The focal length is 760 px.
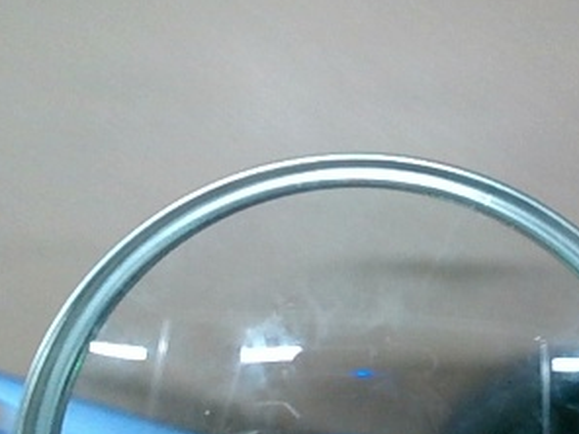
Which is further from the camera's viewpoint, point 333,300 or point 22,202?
point 22,202

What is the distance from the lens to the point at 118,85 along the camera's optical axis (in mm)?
365

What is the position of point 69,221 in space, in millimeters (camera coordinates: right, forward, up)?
(-100, 368, -3)

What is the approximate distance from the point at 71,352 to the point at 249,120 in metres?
0.18

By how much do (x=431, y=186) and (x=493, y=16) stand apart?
18.4 cm

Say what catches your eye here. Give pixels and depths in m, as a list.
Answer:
- lid (360, 341): 0.327 m

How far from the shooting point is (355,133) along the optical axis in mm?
344

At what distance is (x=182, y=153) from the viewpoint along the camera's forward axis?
1.178ft

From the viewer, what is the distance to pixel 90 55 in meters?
0.37

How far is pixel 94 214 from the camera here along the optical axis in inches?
14.41

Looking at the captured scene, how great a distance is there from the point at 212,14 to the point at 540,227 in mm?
224

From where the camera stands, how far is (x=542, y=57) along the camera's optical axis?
1.081ft

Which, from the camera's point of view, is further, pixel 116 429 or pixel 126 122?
pixel 126 122

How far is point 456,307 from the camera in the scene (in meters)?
0.32

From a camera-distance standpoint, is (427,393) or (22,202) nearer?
(427,393)

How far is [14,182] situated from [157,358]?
0.11m

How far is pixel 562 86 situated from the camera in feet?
1.07

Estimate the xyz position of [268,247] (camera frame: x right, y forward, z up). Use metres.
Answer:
(-0.008, 0.334, -0.013)
